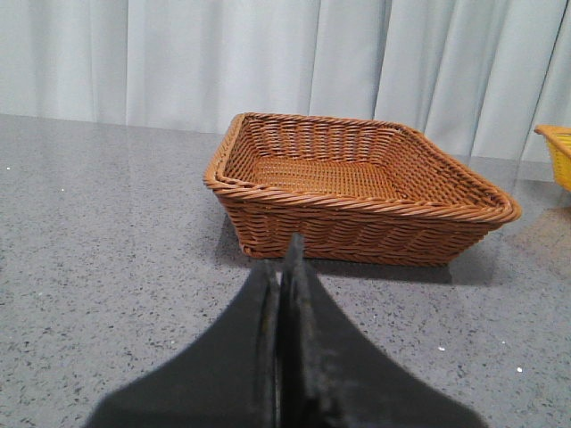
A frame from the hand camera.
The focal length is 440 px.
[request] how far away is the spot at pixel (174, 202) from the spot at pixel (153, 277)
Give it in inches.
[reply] 5.9 in
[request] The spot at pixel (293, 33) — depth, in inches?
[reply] 28.3 in
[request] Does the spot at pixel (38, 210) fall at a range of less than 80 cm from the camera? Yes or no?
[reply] yes
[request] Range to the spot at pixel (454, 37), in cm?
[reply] 72.8 cm
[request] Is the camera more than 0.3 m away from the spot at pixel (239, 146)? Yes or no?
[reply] yes
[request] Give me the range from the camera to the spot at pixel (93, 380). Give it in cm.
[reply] 21.8 cm
